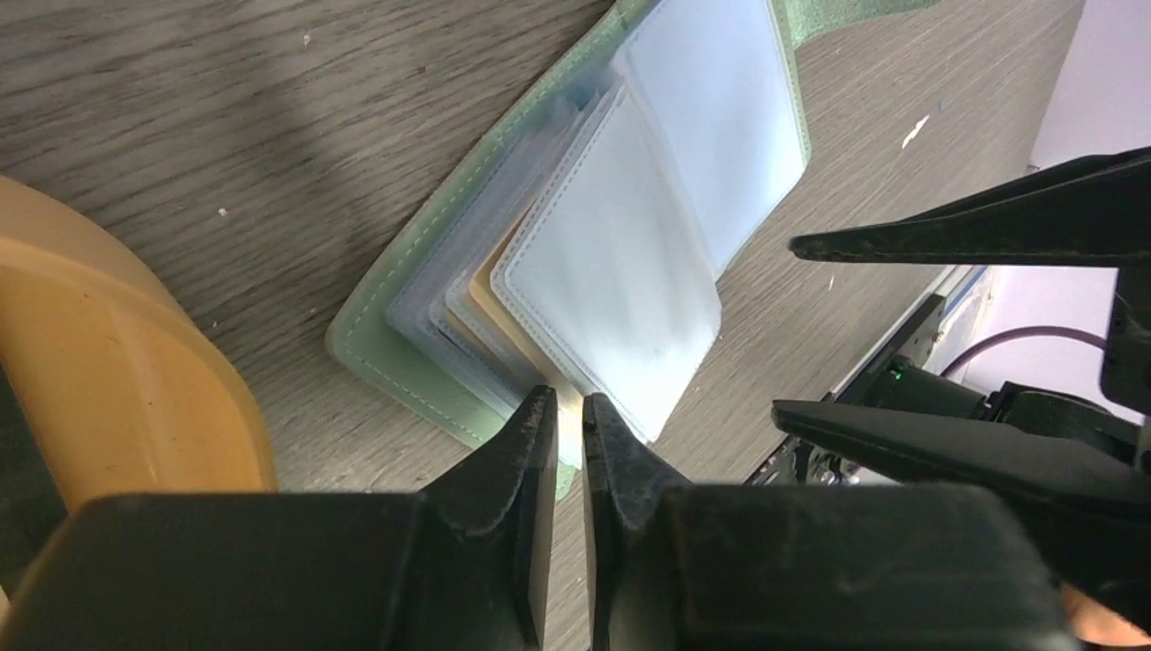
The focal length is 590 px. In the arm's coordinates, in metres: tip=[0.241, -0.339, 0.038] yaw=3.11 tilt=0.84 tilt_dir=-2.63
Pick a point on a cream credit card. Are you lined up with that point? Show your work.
Cream credit card: pixel (497, 307)
Spot straight below the gripper: (510, 365)
Error right in the image ≈ -0.019 m
Error up in the image ≈ 0.031 m
Image right, in the arm's axes = (cos(yaw), sin(yaw)) = (cos(3.11), sin(3.11)) = (-1.000, 0.032)
Image up, in the arm's axes = (-sin(yaw), cos(yaw)) = (-0.032, -1.000)
Move = error right × image right + error up × image up = -0.019 × (-1.000, 0.032) + 0.031 × (-0.032, -1.000) = (0.018, -0.032) m
Goal = tip + move = (0.241, -0.339) + (0.018, -0.032) = (0.259, -0.371) m
Distance to move = √(0.018² + (-0.032)²) = 0.037 m
Lined up (within 0.02 m)? 0.037 ≥ 0.02, so no
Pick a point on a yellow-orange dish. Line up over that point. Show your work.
Yellow-orange dish: pixel (109, 366)
Spot straight below the gripper: (510, 365)
Error right in the image ≈ -0.084 m
Error up in the image ≈ 0.034 m
Image right, in the arm's axes = (cos(yaw), sin(yaw)) = (cos(3.11), sin(3.11)) = (-1.000, 0.032)
Image up, in the arm's axes = (-sin(yaw), cos(yaw)) = (-0.032, -1.000)
Move = error right × image right + error up × image up = -0.084 × (-1.000, 0.032) + 0.034 × (-0.032, -1.000) = (0.083, -0.037) m
Goal = tip + move = (0.241, -0.339) + (0.083, -0.037) = (0.324, -0.376) m
Distance to move = √(0.083² + (-0.037)²) = 0.091 m
Already lined up (within 0.02 m)? 0.091 ≥ 0.02, so no
